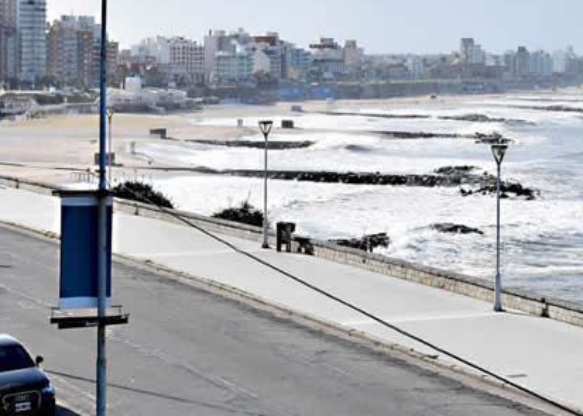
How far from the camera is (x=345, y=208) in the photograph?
73.3m

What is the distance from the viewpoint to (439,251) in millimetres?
54833

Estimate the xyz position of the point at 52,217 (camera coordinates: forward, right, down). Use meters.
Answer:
(49.56, -9.12, 0.38)

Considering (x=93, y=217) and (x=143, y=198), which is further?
(x=143, y=198)

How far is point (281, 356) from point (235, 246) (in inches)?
643

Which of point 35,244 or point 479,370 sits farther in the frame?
point 35,244

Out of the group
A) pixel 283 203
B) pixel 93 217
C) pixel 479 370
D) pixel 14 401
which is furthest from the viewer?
pixel 283 203

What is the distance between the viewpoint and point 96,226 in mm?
14421

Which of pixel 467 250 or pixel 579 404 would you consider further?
pixel 467 250

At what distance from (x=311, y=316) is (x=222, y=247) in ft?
40.0

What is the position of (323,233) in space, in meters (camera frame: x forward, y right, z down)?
(60.89, 1.52, 1.19)

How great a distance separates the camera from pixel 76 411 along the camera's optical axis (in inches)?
839

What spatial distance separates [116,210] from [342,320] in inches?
915

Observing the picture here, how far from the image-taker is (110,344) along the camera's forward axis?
2636cm

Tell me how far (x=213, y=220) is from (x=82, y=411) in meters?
25.3

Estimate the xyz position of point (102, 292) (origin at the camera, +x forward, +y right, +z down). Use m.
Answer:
(14.49, -2.12, 0.95)

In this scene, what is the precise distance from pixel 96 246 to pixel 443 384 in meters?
10.4

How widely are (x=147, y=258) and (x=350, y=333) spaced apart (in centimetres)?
1216

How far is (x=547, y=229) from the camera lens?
6391 cm

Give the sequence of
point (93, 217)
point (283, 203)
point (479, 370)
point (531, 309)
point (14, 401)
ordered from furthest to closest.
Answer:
1. point (283, 203)
2. point (531, 309)
3. point (479, 370)
4. point (14, 401)
5. point (93, 217)

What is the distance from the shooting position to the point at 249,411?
2119 cm

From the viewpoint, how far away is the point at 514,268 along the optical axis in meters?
51.0

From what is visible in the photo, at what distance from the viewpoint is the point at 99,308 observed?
14.5 metres
